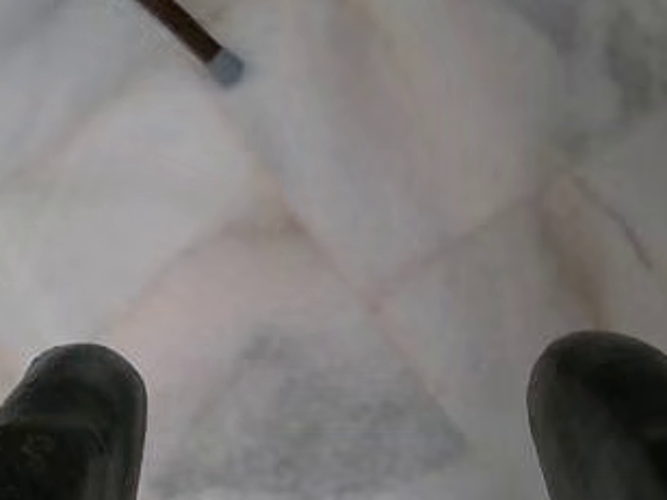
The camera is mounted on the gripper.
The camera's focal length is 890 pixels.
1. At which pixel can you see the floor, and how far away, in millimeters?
(x=302, y=200), 701 mm
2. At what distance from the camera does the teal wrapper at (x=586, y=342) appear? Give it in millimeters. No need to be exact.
Can't see any teal wrapper
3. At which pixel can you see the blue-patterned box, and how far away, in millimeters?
Can't see any blue-patterned box
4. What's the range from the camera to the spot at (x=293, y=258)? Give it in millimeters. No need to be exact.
686
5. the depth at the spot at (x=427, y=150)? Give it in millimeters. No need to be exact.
717
